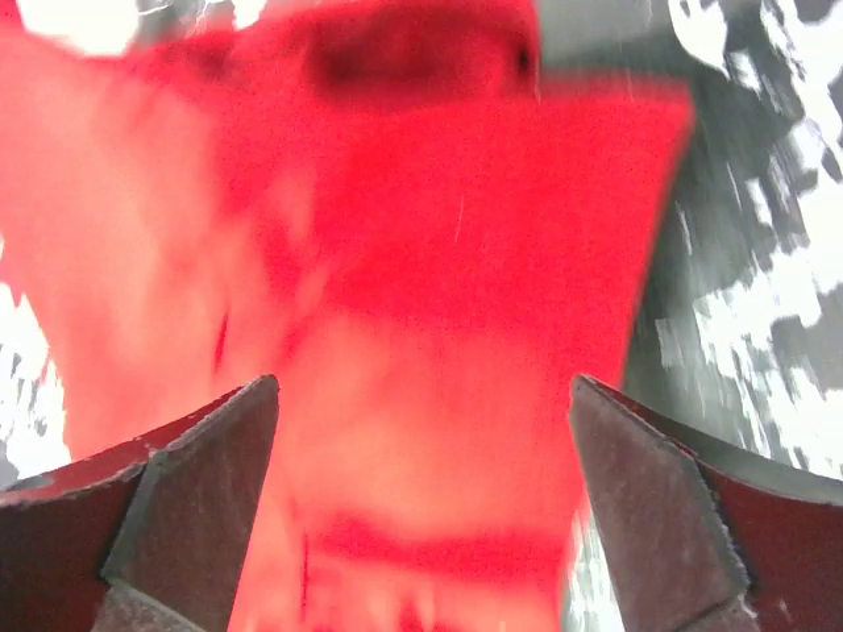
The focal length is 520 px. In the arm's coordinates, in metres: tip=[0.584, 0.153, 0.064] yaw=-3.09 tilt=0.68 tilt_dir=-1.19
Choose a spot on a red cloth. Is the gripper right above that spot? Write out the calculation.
Red cloth: pixel (323, 200)
Going straight down, the gripper lands at: (450, 348)
Error right in the picture ~ -0.045 m
Error up in the picture ~ 0.052 m
Picture right, in the arm's axes = (cos(yaw), sin(yaw)) = (cos(-3.09), sin(-3.09)) = (-0.999, -0.052)
Picture up, in the arm's axes = (-sin(yaw), cos(yaw)) = (0.052, -0.999)
Move = error right * picture right + error up * picture up = -0.045 * (-0.999, -0.052) + 0.052 * (0.052, -0.999) = (0.048, -0.050) m
Goal = tip + move = (0.584, 0.153) + (0.048, -0.050) = (0.632, 0.103) m
Distance to move = sqrt(0.048**2 + (-0.050)**2) = 0.069 m
Lined up (within 0.02 m)? 0.069 >= 0.02, so no
